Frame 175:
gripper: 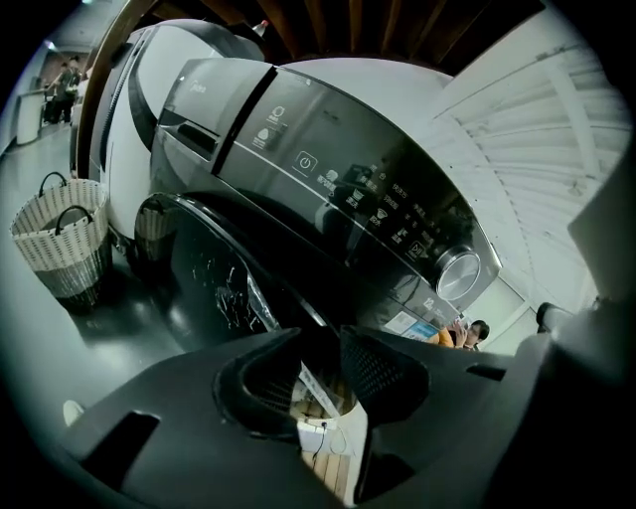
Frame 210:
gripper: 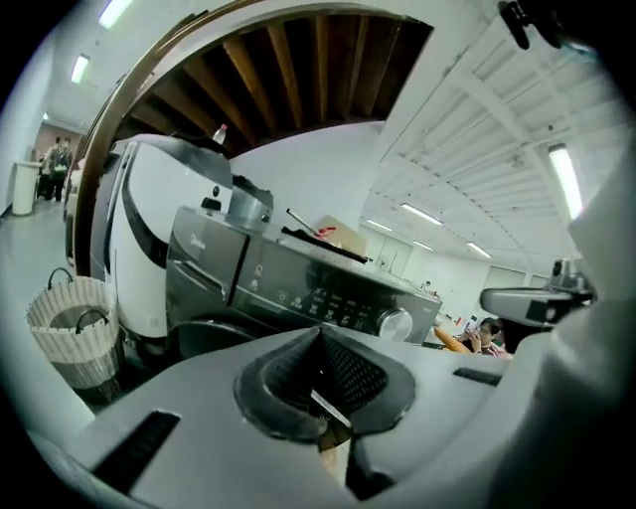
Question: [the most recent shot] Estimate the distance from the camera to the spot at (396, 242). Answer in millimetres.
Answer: Roughly 5857 millimeters.

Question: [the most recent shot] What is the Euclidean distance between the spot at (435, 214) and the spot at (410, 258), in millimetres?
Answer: Somewhere around 3018 millimeters.

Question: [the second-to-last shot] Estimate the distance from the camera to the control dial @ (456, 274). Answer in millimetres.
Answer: The camera is 127 millimeters from the control dial @ (456, 274).

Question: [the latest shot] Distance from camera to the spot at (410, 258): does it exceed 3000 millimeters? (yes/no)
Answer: yes

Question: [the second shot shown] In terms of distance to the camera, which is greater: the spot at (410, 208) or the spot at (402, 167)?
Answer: The spot at (410, 208) is farther.

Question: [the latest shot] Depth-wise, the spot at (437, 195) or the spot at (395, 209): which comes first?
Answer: It's the spot at (437, 195).

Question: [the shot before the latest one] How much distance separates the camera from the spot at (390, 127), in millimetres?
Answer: It's roughly 99 millimeters from the lens.

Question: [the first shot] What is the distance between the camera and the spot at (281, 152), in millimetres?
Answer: Estimated at 119 millimeters.

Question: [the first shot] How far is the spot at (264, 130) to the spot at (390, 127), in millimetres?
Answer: 113 millimeters

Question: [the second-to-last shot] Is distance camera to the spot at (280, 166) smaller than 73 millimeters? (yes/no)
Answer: no

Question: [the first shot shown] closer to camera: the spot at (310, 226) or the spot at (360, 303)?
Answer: The spot at (310, 226) is in front.

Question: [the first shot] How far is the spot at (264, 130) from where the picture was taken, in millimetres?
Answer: Roughly 113 millimeters from the viewpoint.

